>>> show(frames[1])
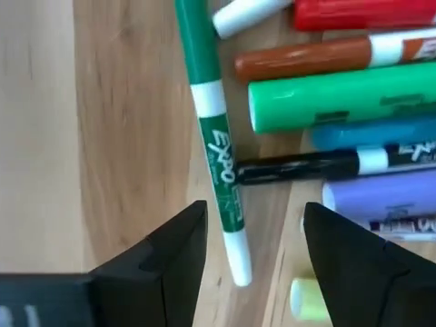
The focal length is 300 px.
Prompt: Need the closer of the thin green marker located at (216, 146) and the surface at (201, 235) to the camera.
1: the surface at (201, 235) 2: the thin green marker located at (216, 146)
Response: 1

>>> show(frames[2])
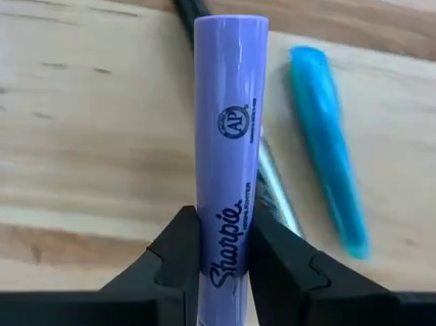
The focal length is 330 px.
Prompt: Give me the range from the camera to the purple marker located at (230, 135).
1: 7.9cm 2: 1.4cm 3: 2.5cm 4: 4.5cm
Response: 1

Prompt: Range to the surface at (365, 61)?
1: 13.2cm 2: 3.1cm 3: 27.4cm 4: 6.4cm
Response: 1

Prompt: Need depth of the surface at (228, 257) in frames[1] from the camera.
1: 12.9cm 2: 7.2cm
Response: 1

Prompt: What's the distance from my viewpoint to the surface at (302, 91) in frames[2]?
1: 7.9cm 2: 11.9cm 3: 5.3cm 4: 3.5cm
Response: 2

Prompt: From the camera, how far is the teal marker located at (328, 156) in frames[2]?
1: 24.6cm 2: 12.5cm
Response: 2

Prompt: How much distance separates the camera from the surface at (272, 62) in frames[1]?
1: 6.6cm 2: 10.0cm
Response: 2

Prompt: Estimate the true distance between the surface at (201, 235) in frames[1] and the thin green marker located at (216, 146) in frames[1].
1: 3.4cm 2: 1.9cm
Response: 1

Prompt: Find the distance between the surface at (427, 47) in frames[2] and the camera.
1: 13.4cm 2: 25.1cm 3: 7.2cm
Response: 1

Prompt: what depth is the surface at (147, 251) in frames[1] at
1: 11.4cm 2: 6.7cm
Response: 2

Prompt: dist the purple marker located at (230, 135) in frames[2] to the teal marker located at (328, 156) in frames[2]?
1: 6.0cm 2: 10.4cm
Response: 1

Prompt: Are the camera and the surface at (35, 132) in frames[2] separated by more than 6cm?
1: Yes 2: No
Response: 1

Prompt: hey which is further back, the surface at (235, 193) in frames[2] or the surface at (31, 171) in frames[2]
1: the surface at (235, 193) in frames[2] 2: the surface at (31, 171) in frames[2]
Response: 2

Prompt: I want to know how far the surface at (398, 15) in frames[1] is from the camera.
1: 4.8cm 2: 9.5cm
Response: 2

